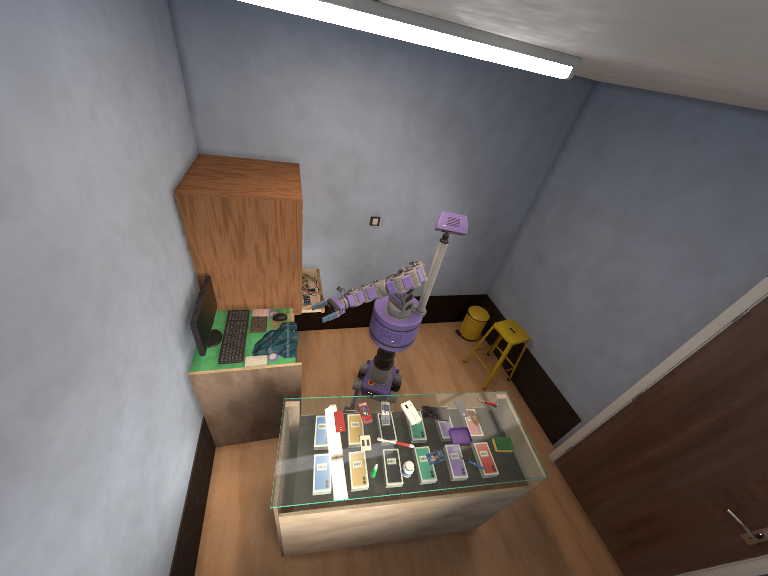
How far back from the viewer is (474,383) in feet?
10.159

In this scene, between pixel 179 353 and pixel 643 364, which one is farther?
pixel 643 364

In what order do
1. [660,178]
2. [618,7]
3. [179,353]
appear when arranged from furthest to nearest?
[660,178], [179,353], [618,7]

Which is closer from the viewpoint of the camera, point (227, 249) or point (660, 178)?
point (227, 249)

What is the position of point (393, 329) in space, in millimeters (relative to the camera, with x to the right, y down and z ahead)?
(61, 265, 1906)

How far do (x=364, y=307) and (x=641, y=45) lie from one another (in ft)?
9.243

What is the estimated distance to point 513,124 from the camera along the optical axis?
233.1cm

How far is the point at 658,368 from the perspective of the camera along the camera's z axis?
5.977ft

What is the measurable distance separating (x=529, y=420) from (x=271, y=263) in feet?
8.975

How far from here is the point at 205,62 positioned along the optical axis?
5.506 feet

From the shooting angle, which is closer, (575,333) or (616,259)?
(616,259)

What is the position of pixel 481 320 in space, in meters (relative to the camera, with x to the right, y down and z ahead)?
(1.091, 0.364, 3.337)

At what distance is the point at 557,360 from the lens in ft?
8.720

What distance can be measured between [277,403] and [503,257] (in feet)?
8.602

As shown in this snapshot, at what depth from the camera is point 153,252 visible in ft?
4.251

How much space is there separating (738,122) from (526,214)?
4.796ft

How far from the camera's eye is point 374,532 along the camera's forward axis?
173.7 centimetres

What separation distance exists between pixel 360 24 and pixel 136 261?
1.137 m

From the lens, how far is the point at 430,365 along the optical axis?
125.06 inches

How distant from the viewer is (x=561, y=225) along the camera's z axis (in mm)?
2592

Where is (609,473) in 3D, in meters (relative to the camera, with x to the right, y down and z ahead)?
(1.613, 1.327, 2.134)

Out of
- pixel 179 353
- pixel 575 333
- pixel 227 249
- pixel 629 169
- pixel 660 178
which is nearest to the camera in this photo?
pixel 179 353

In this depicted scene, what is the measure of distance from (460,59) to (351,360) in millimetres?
2628
